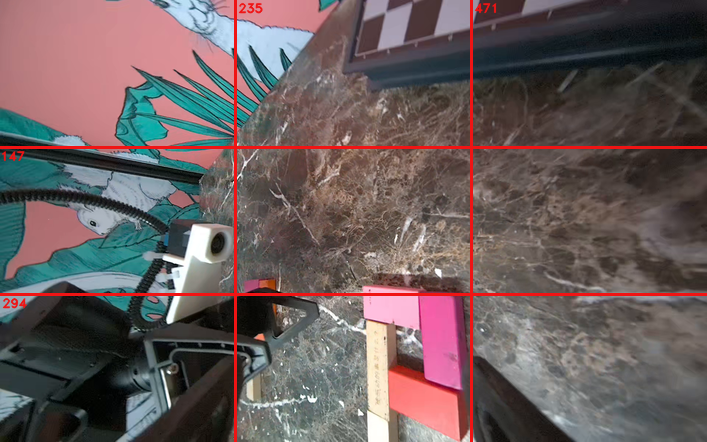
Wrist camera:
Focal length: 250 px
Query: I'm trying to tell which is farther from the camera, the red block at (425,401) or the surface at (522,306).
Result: the red block at (425,401)
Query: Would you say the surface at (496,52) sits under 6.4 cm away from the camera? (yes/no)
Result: no
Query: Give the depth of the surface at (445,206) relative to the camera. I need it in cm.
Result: about 20.2 cm
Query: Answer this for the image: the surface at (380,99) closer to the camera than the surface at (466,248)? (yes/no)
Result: no
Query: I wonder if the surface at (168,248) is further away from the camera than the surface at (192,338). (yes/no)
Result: yes
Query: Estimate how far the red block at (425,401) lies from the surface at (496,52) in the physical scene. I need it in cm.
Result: about 23.2 cm
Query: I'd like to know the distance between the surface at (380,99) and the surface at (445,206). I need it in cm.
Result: about 13.2 cm
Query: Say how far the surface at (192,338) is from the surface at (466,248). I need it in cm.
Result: about 20.7 cm
